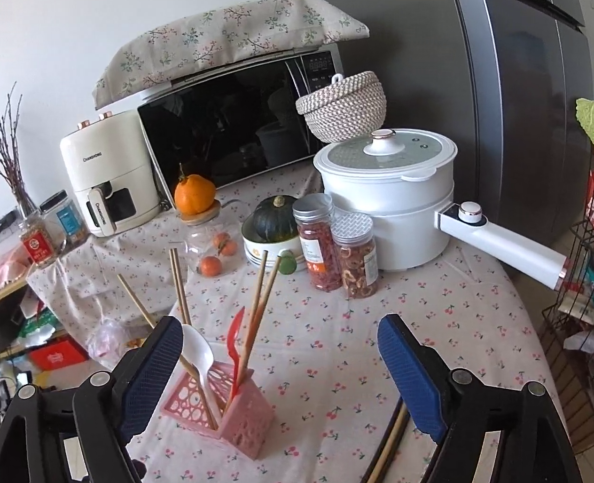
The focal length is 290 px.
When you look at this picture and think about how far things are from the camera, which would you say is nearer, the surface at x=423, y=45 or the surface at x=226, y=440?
the surface at x=226, y=440
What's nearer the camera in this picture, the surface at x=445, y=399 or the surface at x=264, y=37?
the surface at x=445, y=399
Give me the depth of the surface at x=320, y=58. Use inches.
21.9 inches
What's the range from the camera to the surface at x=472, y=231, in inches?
13.4 inches
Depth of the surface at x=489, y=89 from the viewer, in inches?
15.8 inches
